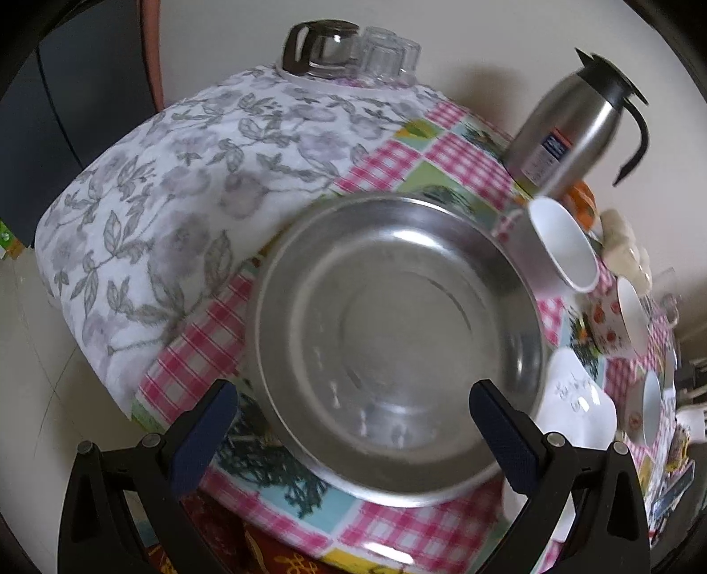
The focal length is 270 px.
what is distance of the spot at pixel x=275, y=286 to the camera 174 mm
what is distance of the spot at pixel x=230, y=520 to the camera 116 mm
what is distance of the spot at pixel x=145, y=280 to the camera 181 mm
what is distance of the spot at pixel x=313, y=145 to the camera 281 mm
what is distance of the spot at pixel x=532, y=322 to the camera 201 mm
what is distance of the spot at pixel x=448, y=524 to the camera 138 mm
What's the straight distance from the spot at pixel x=230, y=520 over to the spot at pixel x=284, y=371? 116 mm
